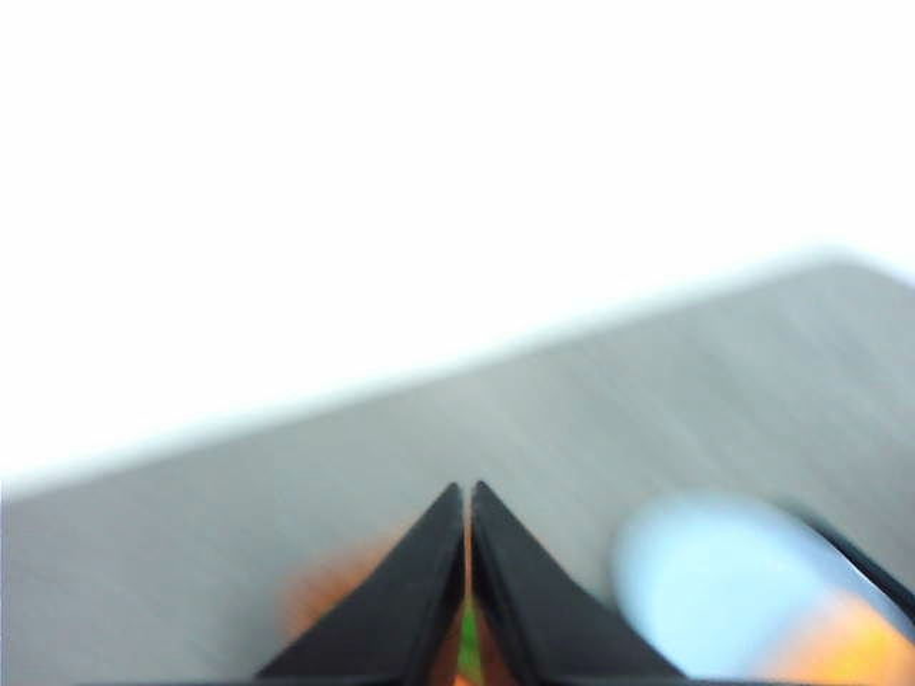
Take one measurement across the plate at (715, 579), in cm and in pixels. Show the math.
Real size ≈ 22.7 cm
Edge pixels: (614, 582), (887, 594)
Apparent size = √((887 − 614)² + (594 − 582)²) = 273 px
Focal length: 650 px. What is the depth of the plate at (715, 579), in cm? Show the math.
Depth = focal length × real size ÷ apparent size = 650 × 22.7 ÷ 273 = 54.0 cm
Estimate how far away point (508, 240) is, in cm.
81.3
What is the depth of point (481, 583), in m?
0.106
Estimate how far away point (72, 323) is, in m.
0.620
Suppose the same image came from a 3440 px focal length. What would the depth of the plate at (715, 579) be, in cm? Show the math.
Depth = focal length × real size ÷ apparent size = 3440 × 22.7 ÷ 273 = 286.0 cm
